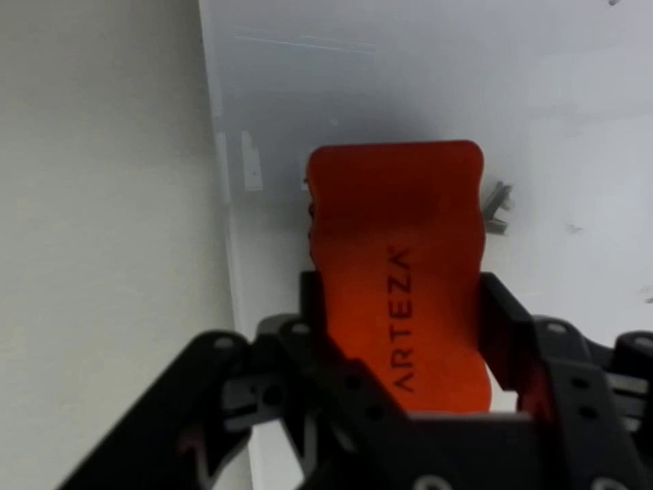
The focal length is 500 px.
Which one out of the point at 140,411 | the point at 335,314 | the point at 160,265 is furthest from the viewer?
the point at 160,265

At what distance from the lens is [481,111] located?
19.3cm

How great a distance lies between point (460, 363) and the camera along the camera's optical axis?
0.158 metres

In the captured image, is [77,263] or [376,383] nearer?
[376,383]

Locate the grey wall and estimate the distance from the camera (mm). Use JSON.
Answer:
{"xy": [35, 237], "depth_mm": 190}

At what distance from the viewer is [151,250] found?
19.8 centimetres

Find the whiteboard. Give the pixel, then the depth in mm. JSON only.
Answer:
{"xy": [566, 75], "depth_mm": 195}

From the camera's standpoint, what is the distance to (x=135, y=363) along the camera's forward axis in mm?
205

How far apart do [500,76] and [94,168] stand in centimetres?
15.8

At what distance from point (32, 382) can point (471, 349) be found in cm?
17.3

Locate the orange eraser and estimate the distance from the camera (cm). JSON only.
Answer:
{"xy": [398, 204], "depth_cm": 15.5}

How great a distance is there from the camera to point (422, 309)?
0.156 meters

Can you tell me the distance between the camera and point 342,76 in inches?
7.22

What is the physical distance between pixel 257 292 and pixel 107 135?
8.3 cm

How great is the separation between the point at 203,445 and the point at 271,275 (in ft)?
0.332

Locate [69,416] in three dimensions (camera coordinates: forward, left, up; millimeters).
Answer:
(205, 108, -72)

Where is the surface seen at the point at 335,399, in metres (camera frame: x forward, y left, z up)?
(0.092, -0.002, -0.028)

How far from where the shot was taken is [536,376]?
0.351ft

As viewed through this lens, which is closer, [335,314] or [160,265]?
[335,314]

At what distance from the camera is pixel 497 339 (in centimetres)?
14.3
